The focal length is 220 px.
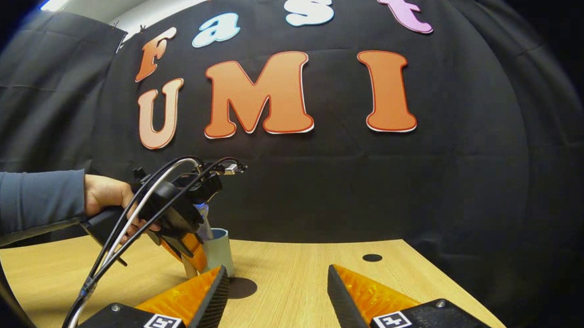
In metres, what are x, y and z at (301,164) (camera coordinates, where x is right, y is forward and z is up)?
(0.027, 0.617, -0.001)

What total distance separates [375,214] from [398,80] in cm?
45.0

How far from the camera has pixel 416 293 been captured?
28.5cm

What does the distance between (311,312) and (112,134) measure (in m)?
1.141

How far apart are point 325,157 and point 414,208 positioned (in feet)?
1.070

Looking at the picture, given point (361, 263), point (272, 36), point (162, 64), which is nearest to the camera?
point (361, 263)

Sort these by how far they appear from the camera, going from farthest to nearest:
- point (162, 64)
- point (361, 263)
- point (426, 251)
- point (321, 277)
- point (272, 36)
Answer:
point (162, 64)
point (272, 36)
point (426, 251)
point (361, 263)
point (321, 277)

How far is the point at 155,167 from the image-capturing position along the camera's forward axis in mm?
747

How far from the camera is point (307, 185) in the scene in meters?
0.623

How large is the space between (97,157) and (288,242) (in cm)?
101.9

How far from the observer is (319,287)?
364mm

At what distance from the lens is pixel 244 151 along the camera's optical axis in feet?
2.149

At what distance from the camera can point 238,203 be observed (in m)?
0.683

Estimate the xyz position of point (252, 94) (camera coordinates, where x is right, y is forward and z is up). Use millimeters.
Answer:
(-117, 623, 246)

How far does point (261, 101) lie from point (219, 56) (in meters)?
0.284

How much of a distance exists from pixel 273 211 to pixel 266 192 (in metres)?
0.073

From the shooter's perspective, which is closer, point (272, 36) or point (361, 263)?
point (361, 263)

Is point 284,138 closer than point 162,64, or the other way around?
point 284,138

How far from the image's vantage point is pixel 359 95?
0.548 meters

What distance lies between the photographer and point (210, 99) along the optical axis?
663 mm

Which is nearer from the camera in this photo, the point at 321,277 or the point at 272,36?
the point at 321,277

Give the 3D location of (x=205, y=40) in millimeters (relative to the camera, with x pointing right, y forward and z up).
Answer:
(-328, 667, 569)

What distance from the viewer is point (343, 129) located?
22.48 inches
